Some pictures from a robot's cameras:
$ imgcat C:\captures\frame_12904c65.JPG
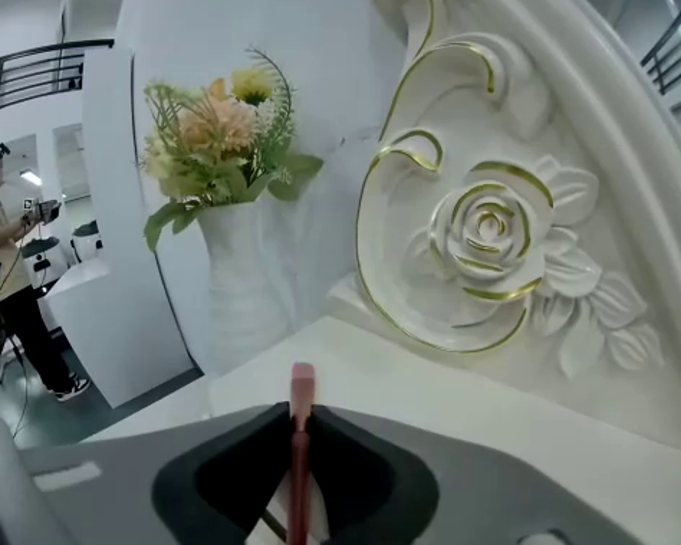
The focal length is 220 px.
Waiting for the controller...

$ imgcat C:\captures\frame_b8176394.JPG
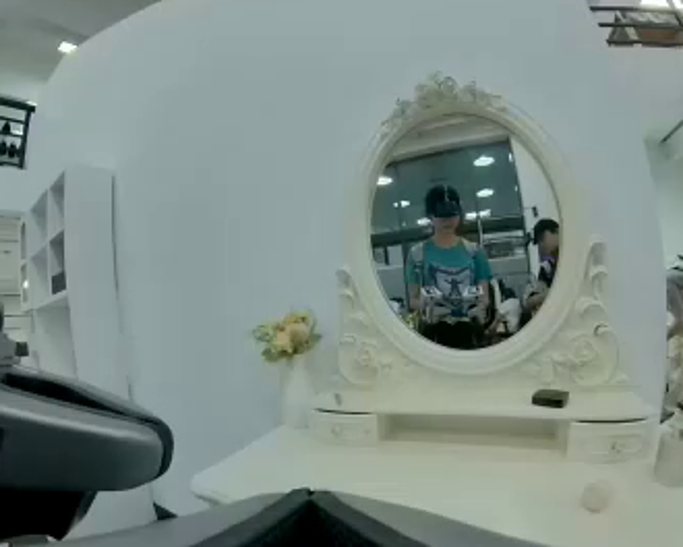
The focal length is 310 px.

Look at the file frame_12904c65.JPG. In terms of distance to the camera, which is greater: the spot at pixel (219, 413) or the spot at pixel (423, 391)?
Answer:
spot at pixel (423, 391)
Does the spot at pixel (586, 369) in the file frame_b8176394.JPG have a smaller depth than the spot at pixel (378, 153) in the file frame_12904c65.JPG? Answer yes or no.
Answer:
No.
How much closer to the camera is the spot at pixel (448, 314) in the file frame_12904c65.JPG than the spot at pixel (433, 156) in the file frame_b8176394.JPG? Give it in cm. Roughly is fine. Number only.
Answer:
65
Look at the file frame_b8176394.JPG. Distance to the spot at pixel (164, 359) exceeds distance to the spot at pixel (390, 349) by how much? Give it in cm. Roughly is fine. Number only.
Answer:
43
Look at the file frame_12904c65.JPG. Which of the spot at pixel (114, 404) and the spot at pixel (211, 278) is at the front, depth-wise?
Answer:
spot at pixel (211, 278)
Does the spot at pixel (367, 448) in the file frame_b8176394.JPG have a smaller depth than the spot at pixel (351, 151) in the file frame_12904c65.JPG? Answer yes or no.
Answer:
No.
